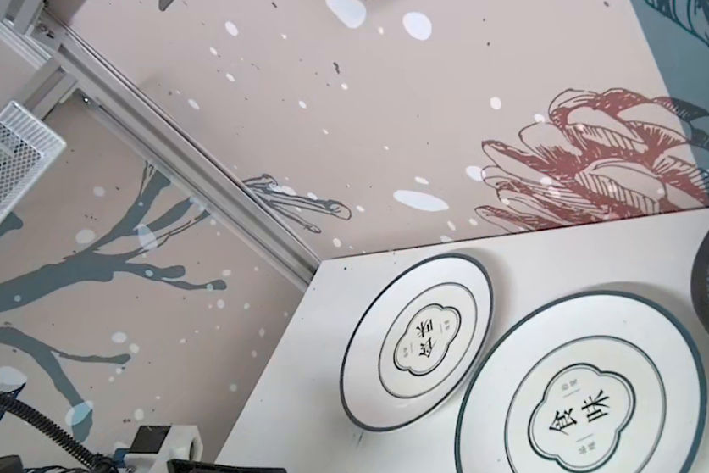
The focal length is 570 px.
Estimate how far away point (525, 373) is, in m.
0.439
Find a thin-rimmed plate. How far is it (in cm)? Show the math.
Position in the image: (425, 323)
Opposite edges: (357, 424), (475, 260)
Size in pixels = √((475 − 357)² + (424 − 260)²) = 202 px
Real size ≈ 18.2 cm
Depth = focal length × real size / size in pixels = 570 × 18.2 / 202 = 51.4 cm
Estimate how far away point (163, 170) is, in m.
0.702
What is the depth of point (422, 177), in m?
0.576
